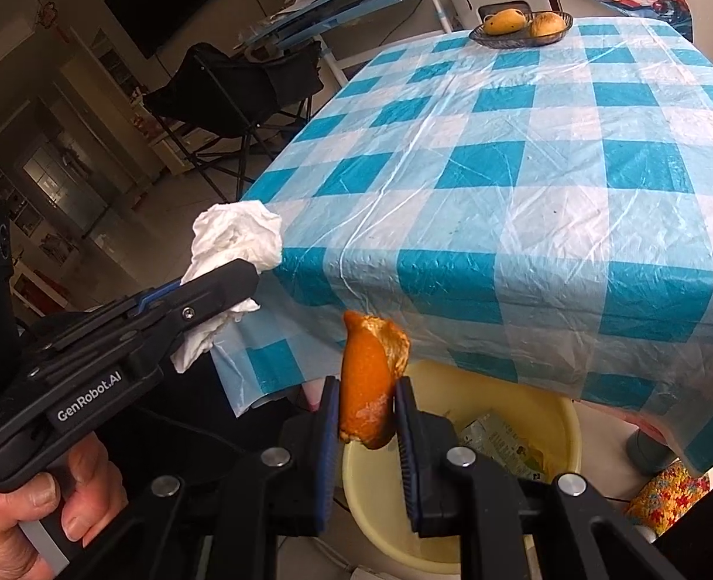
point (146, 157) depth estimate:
322.7 cm
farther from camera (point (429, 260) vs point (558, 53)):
point (558, 53)
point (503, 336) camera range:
20.2 cm
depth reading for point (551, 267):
14.5 cm
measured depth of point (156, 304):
12.3 cm
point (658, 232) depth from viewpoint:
12.1 cm
